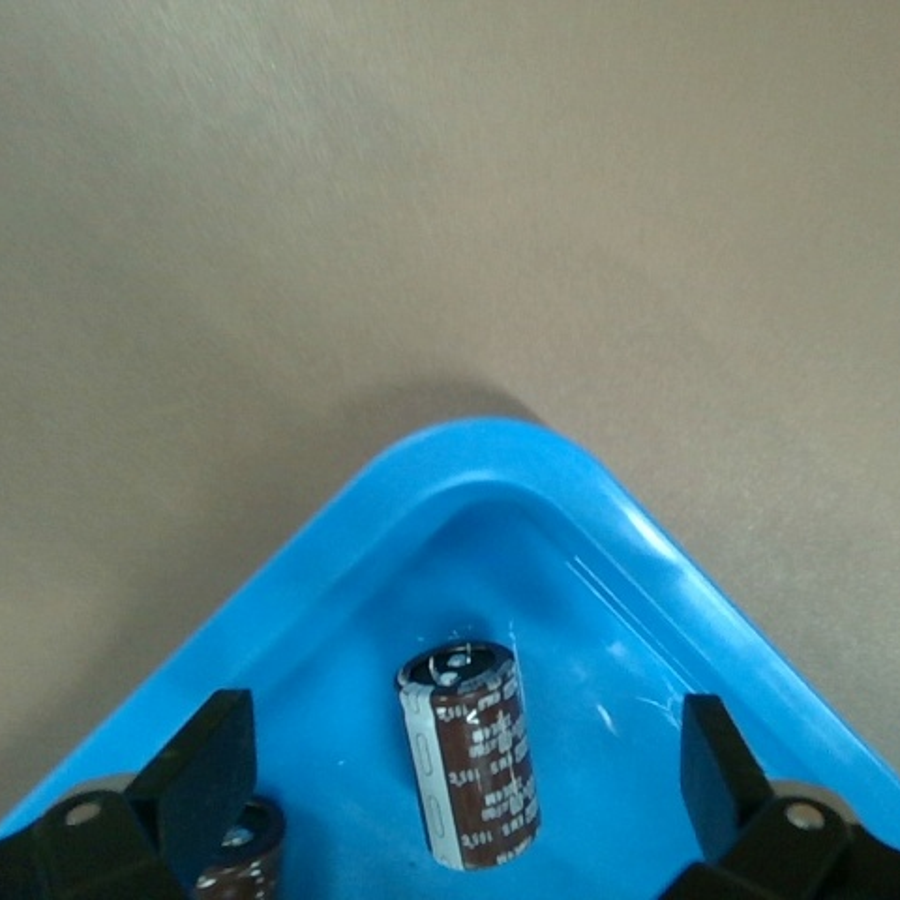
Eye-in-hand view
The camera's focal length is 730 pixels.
Query: Relative to the claw's center line in the wrist camera, how far up or down is the electrolytic capacitor? [centimeters]
Result: 0.9 centimeters down.
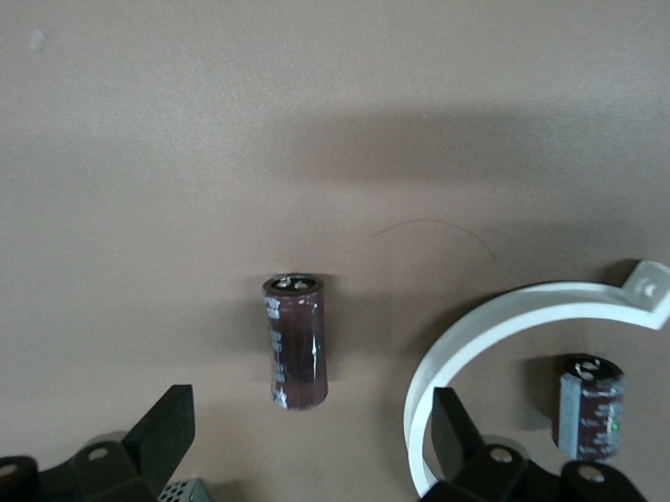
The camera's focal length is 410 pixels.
Query: Relative to the claw's center line in the wrist camera, how far up or down is the dark electrolytic capacitor? [centimeters]
Result: 2.1 centimeters up.
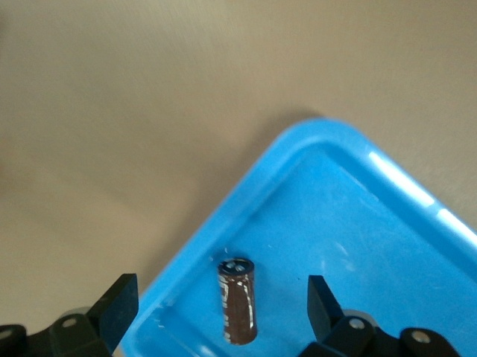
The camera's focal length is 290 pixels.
Query: Relative to the claw's center line in the wrist camera, how far up or down is the brown electrolytic capacitor? [centimeters]
Result: 3.3 centimeters down.
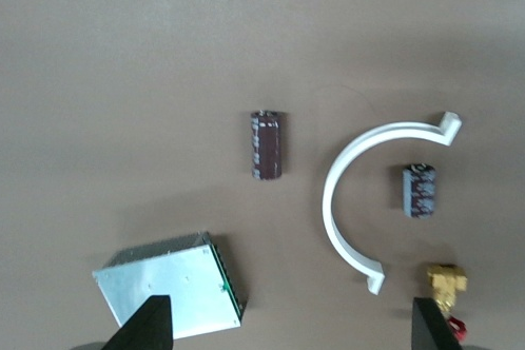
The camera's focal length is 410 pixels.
Query: Relative to the claw's center line in the wrist camera, how far up or down is the brown capacitor at (x=268, y=144)? [centimeters]
Result: 6.1 centimeters up.
